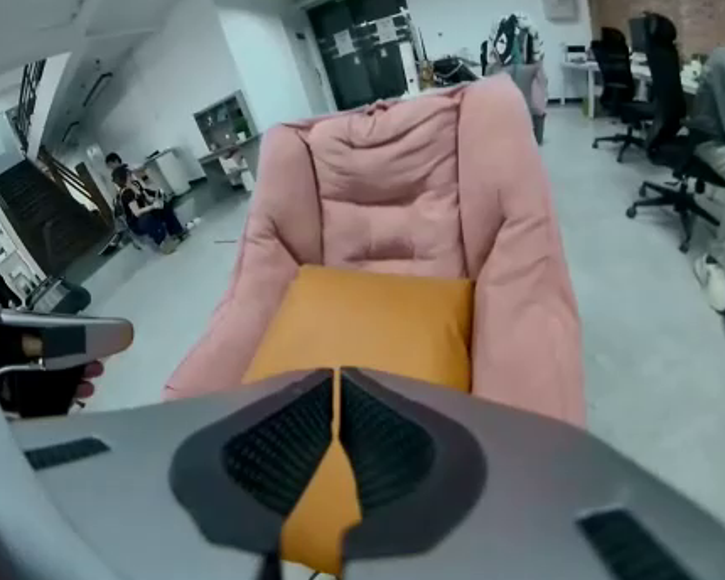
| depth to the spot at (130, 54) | 69.2in |
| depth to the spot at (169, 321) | 58.1in |
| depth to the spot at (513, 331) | 12.4in |
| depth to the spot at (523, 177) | 13.9in |
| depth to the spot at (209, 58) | 73.7in |
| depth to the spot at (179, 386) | 14.1in |
